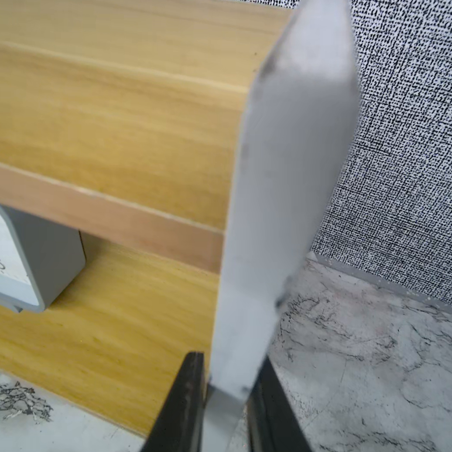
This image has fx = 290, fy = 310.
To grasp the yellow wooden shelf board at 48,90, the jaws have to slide left.
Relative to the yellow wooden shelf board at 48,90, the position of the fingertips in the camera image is lower.
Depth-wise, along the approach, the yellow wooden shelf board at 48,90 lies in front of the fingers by 4 centimeters.
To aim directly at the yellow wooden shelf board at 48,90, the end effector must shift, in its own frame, up.
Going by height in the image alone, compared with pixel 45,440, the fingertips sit higher.
